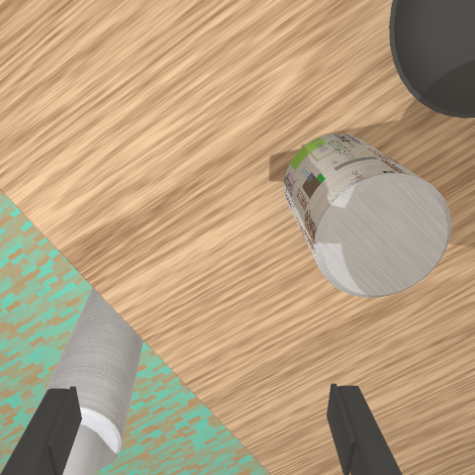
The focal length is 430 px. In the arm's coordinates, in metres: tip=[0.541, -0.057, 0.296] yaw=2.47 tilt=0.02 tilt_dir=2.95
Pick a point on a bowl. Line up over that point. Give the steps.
Bowl: pixel (466, 53)
Where the gripper would land: (205, 182)
Gap right in the image ≈ 0.177 m
Gap up in the image ≈ 0.089 m
Image right, in the arm's axes = (cos(yaw), sin(yaw)) = (cos(2.47), sin(2.47)) = (-0.783, 0.622)
Image up, in the arm's axes = (-sin(yaw), cos(yaw)) = (-0.622, -0.783)
Move = gap right * image right + gap up * image up = 0.177 * (-0.783, 0.622) + 0.089 * (-0.622, -0.783) = (-0.194, 0.040) m
Target = tip + move = (0.541, -0.057) + (-0.194, 0.040) = (0.347, -0.017) m
Distance to move = sqrt((-0.194)^2 + 0.040^2) = 0.198 m
Lined up before moving (within 0.02 m)? 0.198 >= 0.02, so no
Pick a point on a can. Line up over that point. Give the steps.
Can: pixel (365, 216)
Where the gripper would land: (205, 182)
Gap right in the image ≈ 0.083 m
Gap up in the image ≈ 0.015 m (as if seen from straight overhead; perspective puts the point's pixel below the landing spot)
Image right, in the arm's axes = (cos(yaw), sin(yaw)) = (cos(2.47), sin(2.47)) = (-0.783, 0.622)
Image up, in the arm's axes = (-sin(yaw), cos(yaw)) = (-0.622, -0.783)
Move = gap right * image right + gap up * image up = 0.083 * (-0.783, 0.622) + 0.015 * (-0.622, -0.783) = (-0.074, 0.040) m
Target = tip + move = (0.541, -0.057) + (-0.074, 0.040) = (0.467, -0.017) m
Distance to move = sqrt((-0.074)^2 + 0.040^2) = 0.084 m
Lined up before moving (within 0.02 m)? 0.084 >= 0.02, so no
